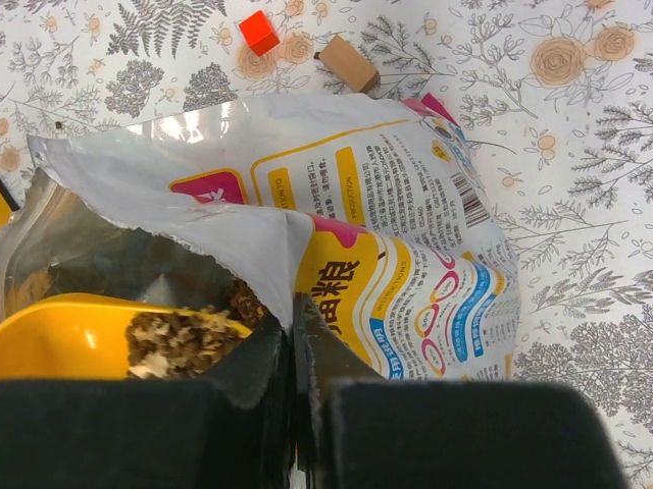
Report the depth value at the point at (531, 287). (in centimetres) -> 38.5 centimetres.
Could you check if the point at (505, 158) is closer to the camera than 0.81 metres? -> Yes.
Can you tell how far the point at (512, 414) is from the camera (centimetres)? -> 3.3 centimetres.
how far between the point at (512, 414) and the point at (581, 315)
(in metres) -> 0.400 metres.
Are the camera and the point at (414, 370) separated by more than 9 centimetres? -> Yes.
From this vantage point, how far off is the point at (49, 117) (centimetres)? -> 47.4 centimetres.
